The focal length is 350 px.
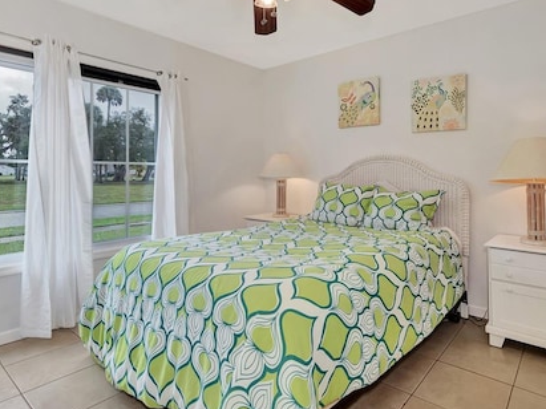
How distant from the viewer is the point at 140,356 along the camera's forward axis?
1.92 m

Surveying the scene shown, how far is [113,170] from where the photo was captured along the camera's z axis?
3359 mm

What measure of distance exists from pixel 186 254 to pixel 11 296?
65.4 inches

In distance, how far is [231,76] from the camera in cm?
399

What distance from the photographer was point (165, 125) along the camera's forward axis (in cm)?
343

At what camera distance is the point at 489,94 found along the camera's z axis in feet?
8.31

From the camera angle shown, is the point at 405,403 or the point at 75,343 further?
the point at 75,343

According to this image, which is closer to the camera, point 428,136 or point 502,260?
point 502,260

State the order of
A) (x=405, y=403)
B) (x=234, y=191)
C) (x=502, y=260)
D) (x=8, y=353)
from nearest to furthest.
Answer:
1. (x=405, y=403)
2. (x=502, y=260)
3. (x=8, y=353)
4. (x=234, y=191)

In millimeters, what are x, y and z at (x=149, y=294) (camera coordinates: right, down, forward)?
(-583, 427, 1894)

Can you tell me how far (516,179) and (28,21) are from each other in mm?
3536

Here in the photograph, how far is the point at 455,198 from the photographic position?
274 centimetres

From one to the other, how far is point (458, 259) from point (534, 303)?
0.60 meters

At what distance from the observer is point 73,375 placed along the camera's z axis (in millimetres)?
2334

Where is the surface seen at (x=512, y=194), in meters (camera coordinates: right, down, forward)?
(1.84, -0.08, 2.47)

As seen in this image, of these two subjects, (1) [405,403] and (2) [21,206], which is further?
(2) [21,206]

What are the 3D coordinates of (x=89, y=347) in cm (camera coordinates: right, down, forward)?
(-107, 84, 242)

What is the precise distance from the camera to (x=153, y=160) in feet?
11.9

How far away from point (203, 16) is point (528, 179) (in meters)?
2.75

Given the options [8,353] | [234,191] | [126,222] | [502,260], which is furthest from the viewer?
[234,191]

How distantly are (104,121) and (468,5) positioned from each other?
3.16 m

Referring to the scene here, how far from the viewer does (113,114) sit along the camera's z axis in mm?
3316

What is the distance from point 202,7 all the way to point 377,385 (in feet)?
9.47
